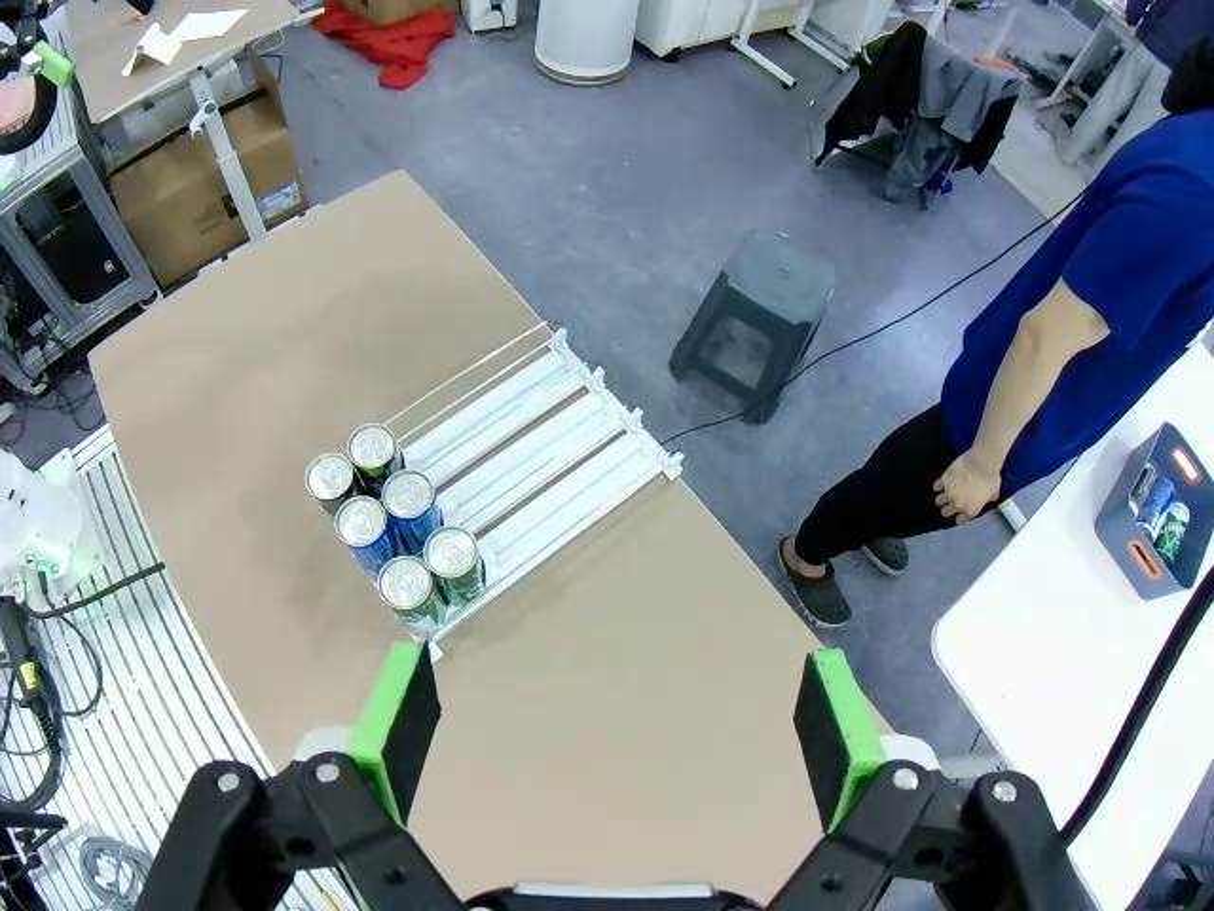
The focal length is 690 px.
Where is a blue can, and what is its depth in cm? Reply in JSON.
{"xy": [414, 513], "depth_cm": 70.1}
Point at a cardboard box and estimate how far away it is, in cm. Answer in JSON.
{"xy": [171, 190], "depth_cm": 184.0}
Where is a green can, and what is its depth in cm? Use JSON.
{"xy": [1173, 530], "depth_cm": 72.6}
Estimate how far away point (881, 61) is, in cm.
193.9
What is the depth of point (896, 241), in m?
2.161
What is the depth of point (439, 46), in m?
2.741
